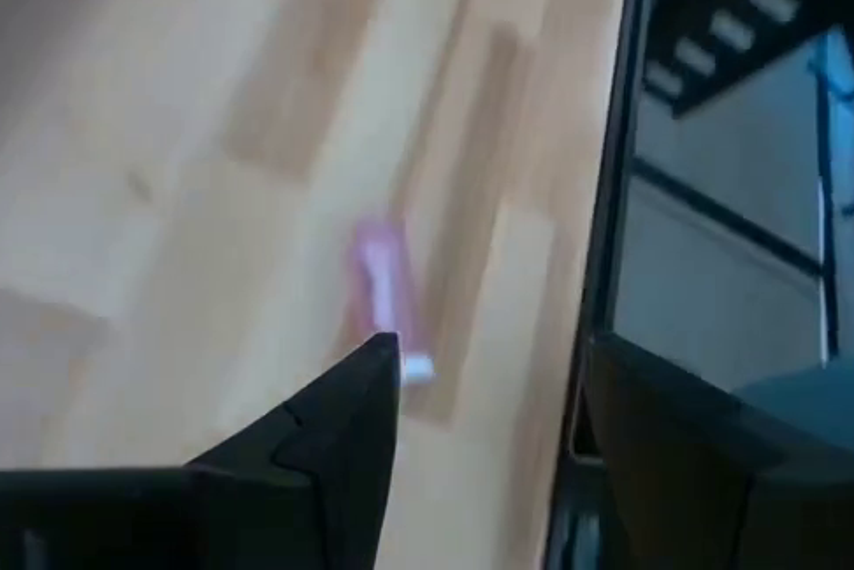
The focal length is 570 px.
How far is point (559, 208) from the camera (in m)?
0.29
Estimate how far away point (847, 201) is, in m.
1.99
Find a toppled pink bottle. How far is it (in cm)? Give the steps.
Position in the image: (385, 299)
Opposite edges: (353, 310), (415, 296)
Span in the image = √((415 - 353)² + (310 - 296)²) = 64 px
True span ≈ 2.6 cm
Distance from the camera = focal length × true span / span in the image = 570 × 2.6 / 64 = 23.2 cm
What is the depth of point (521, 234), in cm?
27.6
